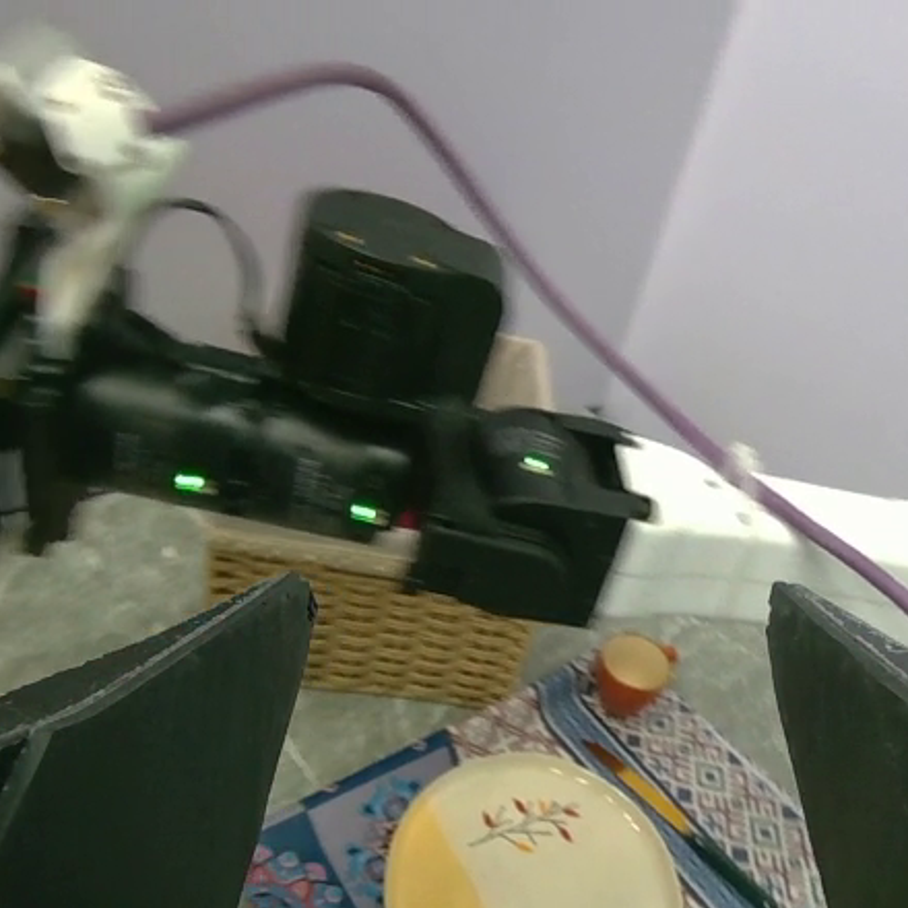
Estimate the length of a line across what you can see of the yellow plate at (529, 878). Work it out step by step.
True size ≈ 20.4 cm
Opposite edges: (388, 871), (673, 871)
Size in the image = 673 - 388 = 285 px
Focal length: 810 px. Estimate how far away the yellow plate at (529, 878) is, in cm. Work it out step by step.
Depth = focal length · true size / size in the image = 810 · 20.4 / 285 = 58.0 cm
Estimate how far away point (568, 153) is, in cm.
88.2
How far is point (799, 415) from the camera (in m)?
0.964
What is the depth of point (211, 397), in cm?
26.1
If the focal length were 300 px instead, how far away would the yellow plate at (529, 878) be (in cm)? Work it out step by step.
Depth = focal length · true size / size in the image = 300 · 20.4 / 285 = 21.5 cm
